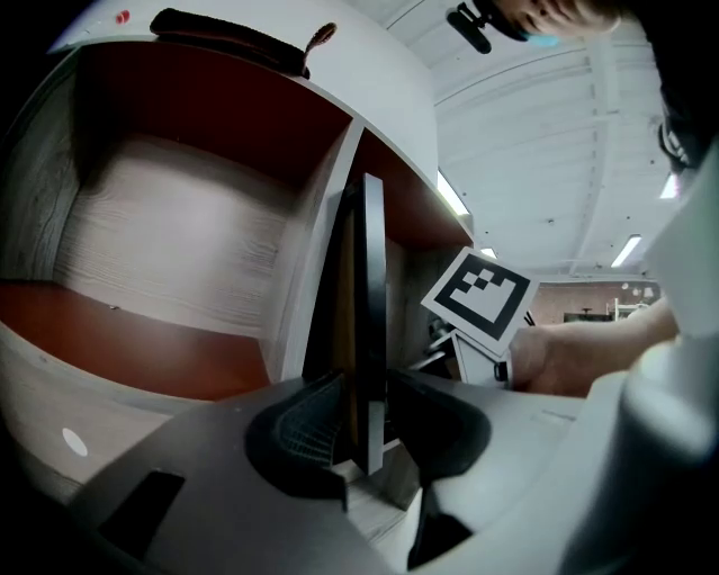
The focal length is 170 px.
The estimated depth of the white divider near 314,260 from the camera is 90 mm.
The distance of the white divider near 314,260 from the spot at pixel 440,156 is about 2352 mm.
Relative to the camera, the spot at pixel 467,204 sits at a depth of 2216 mm.
The camera is separated from the spot at pixel 267,305 by 175 mm.
From the camera's viewpoint, the farther of the spot at pixel 331,138 and the spot at pixel 440,156 is the spot at pixel 440,156.
The spot at pixel 425,191 has a depth from the camera of 176 mm.
The spot at pixel 486,223 has a depth from the camera of 2475 mm.
The spot at pixel 331,138 and the spot at pixel 486,223 are 3415 mm apart.
